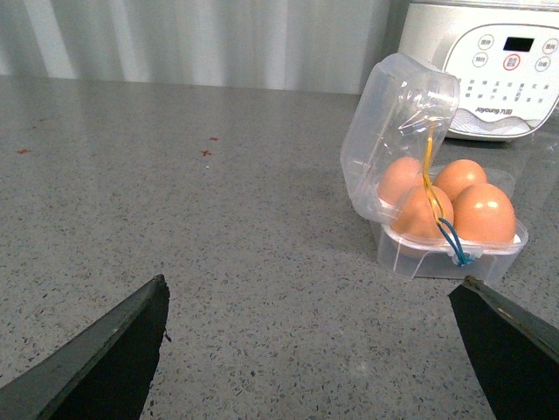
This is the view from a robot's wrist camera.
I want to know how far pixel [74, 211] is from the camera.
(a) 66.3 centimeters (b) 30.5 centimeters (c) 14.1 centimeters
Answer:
b
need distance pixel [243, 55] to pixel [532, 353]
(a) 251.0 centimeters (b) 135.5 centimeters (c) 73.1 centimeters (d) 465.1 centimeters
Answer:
c
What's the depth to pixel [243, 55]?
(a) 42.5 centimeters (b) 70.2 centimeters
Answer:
b
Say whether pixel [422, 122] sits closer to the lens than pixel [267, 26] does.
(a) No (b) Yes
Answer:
b
